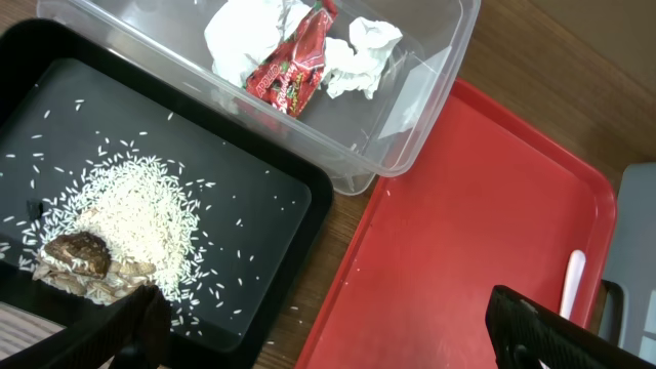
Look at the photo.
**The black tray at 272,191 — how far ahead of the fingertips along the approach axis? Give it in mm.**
Around 204 mm to go.

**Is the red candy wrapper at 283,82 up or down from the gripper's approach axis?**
It's up in the gripper's frame.

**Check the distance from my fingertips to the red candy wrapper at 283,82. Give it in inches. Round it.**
10 in in a straight line.

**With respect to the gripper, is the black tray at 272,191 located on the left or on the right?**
It's left for the black tray at 272,191.

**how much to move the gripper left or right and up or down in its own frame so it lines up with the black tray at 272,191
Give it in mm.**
Go 52 mm left and 68 mm down.

